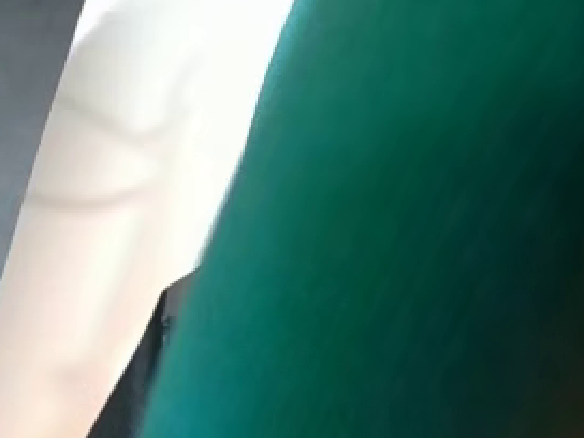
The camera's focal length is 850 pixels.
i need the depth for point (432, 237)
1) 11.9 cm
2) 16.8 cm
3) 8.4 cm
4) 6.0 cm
4
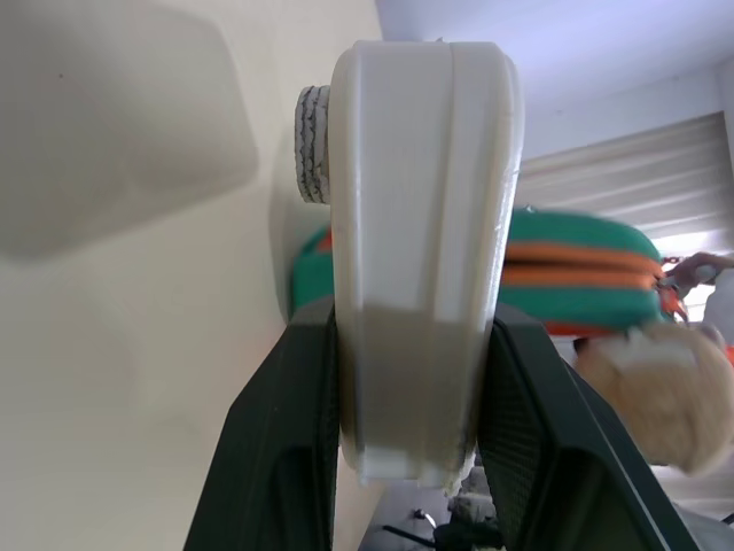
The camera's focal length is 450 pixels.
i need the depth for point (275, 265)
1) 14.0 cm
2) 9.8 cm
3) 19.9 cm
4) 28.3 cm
4
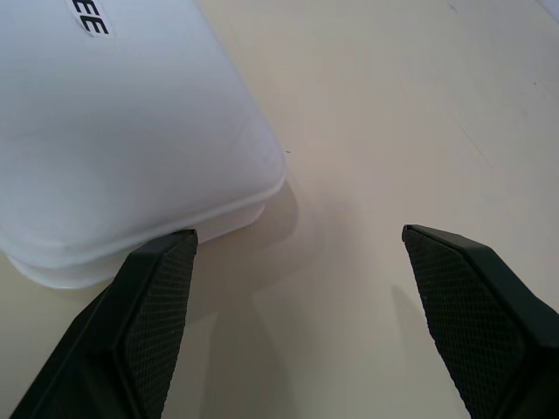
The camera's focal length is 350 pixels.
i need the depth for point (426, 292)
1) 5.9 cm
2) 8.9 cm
2
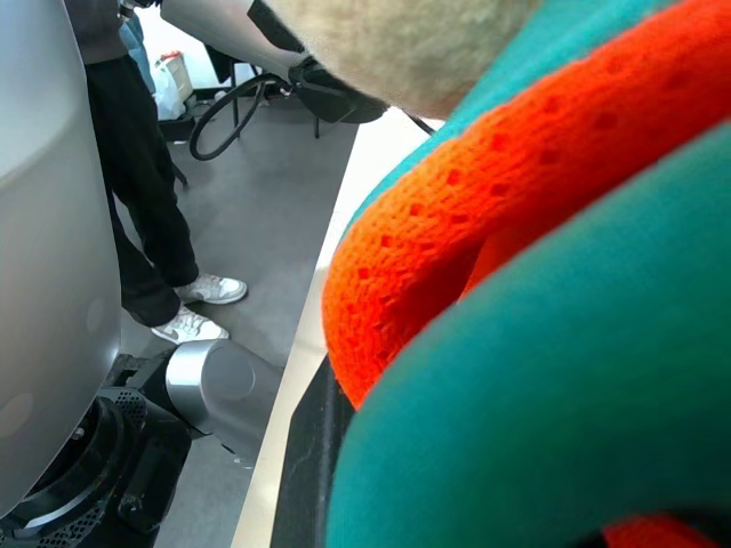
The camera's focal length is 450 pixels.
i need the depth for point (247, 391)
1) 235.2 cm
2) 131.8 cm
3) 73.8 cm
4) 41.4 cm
4
